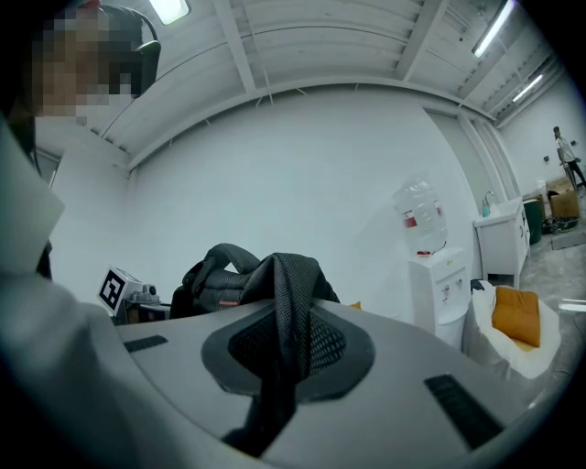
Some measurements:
How far is the surface at [225, 130] from where the picture was taken, in centimeters? Digits only. 116.9
Tell me the distance from the camera to the surface at [221, 175]. I need it in centimeters. Digits only. 109.2
Which is the closer of the two, the surface at [328, 268] or the surface at [181, 163]? surface at [328, 268]
